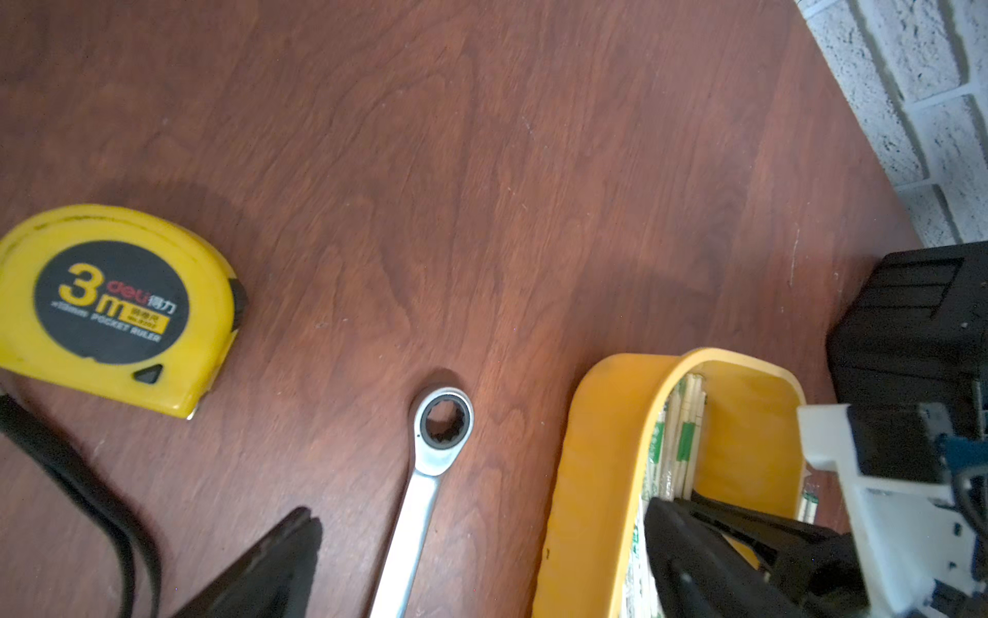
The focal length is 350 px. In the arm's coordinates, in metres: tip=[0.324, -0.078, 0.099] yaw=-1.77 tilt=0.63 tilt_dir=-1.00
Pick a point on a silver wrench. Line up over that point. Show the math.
Silver wrench: at (427, 465)
Where the gripper would land: (414, 422)
Error right in the picture ≈ 0.006 m
Error up in the picture ≈ -0.020 m
Picture right, in the arm's axes = (cos(yaw), sin(yaw)) = (cos(-1.77), sin(-1.77)) = (-0.198, -0.980)
Picture up, in the arm's axes = (-sin(yaw), cos(yaw)) = (0.980, -0.198)
Move = error right * picture right + error up * picture up = 0.006 * (-0.198, -0.980) + (-0.020) * (0.980, -0.198) = (-0.021, -0.002) m
Target = tip + move = (0.324, -0.078) + (-0.021, -0.002) = (0.303, -0.080) m
Length of the move = sqrt((-0.021)^2 + (-0.002)^2) = 0.021 m
Lined up before the move (within 0.02 m)? 0.021 >= 0.02, so no
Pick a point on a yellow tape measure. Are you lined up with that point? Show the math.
Yellow tape measure: at (107, 305)
Where the gripper would land: (414, 422)
Error right in the picture ≈ -0.095 m
Error up in the picture ≈ 0.053 m
Picture right, in the arm's axes = (cos(yaw), sin(yaw)) = (cos(-1.77), sin(-1.77)) = (-0.198, -0.980)
Picture up, in the arm's axes = (-sin(yaw), cos(yaw)) = (0.980, -0.198)
Move = error right * picture right + error up * picture up = -0.095 * (-0.198, -0.980) + 0.053 * (0.980, -0.198) = (0.071, 0.083) m
Target = tip + move = (0.324, -0.078) + (0.071, 0.083) = (0.395, 0.005) m
Length of the move = sqrt(0.071^2 + 0.083^2) = 0.109 m
Lined up (within 0.02 m)? 0.109 >= 0.02, so no
